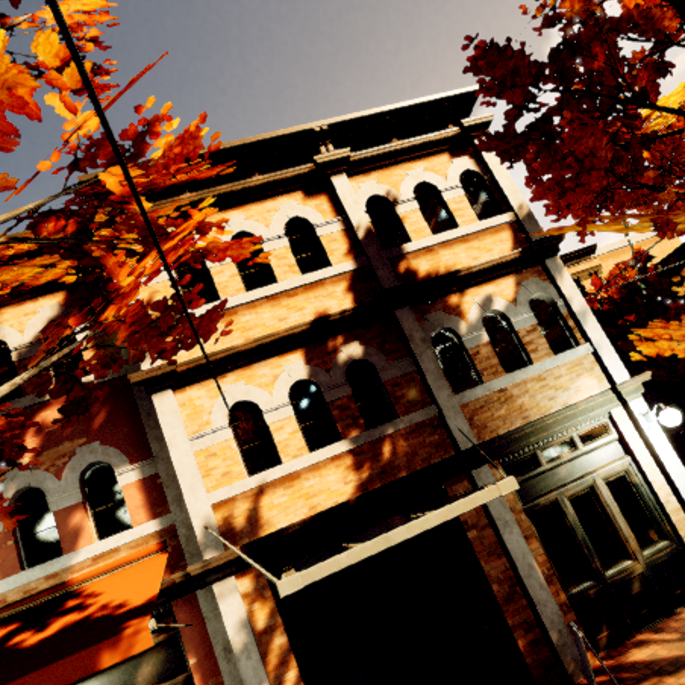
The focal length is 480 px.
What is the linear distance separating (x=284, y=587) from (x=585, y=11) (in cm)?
724

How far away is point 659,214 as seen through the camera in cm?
585

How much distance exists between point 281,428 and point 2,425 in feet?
11.8

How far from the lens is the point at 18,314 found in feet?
26.5

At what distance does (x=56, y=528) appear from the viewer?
6.86 m

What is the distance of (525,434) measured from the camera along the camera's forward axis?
7.56 m

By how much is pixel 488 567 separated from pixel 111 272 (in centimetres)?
632

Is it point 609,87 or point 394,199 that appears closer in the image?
point 609,87

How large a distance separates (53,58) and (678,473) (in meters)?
9.04

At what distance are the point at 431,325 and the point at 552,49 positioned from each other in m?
3.99

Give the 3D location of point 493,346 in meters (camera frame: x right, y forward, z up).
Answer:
(2.61, 8.37, -0.11)

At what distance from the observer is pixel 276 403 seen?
24.5 ft

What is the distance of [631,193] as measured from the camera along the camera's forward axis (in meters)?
5.95

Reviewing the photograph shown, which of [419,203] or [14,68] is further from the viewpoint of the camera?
[419,203]

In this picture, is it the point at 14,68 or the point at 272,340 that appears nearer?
the point at 14,68

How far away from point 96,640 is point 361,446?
13.4 ft

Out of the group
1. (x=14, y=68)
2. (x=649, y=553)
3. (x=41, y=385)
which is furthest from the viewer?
(x=649, y=553)

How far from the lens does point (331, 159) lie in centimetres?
891

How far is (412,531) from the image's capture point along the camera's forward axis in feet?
14.7

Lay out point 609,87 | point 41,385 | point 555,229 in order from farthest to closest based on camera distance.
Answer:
point 555,229, point 609,87, point 41,385

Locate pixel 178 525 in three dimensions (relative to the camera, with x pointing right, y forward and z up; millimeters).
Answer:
(-2400, 6905, -2694)

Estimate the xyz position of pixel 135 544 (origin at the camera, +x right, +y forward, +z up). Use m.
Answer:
(-3.02, 6.88, -2.98)

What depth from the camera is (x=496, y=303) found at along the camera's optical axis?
8.49m
